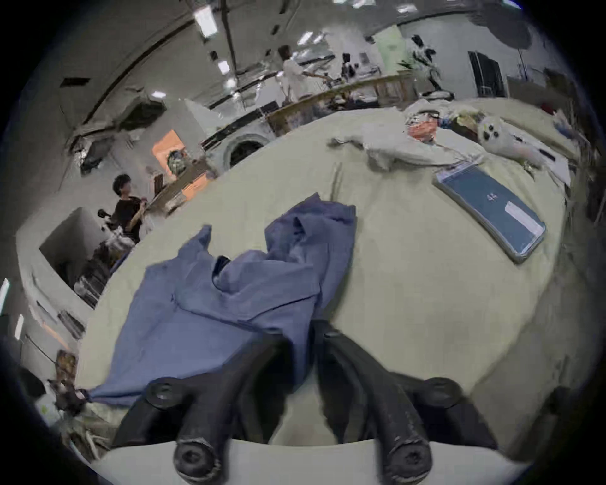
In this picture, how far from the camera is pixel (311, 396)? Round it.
4 in
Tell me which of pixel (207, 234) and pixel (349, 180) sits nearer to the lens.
Pixel (349, 180)
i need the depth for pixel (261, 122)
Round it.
49 in
